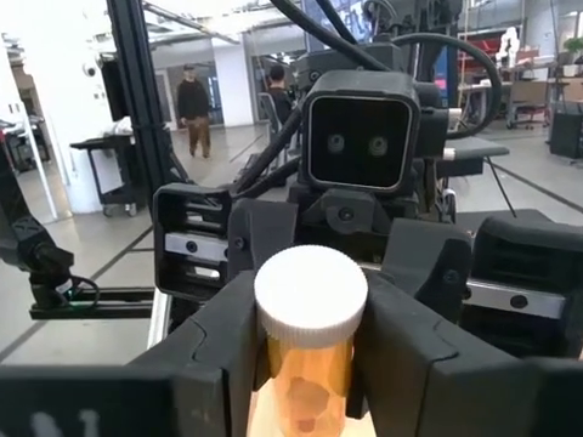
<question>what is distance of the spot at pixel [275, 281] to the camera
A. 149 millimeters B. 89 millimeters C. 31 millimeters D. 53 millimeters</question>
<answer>B. 89 millimeters</answer>
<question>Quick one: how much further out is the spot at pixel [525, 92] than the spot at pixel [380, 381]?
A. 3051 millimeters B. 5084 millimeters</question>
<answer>B. 5084 millimeters</answer>
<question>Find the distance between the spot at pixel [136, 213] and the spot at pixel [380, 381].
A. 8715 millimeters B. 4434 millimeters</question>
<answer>B. 4434 millimeters</answer>
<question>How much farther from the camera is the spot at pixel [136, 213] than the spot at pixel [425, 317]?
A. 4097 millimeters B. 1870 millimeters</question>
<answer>A. 4097 millimeters</answer>
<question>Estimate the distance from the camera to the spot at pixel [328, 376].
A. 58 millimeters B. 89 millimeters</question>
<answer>B. 89 millimeters</answer>
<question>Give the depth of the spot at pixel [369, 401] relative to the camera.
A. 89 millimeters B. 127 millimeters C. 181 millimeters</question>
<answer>A. 89 millimeters</answer>
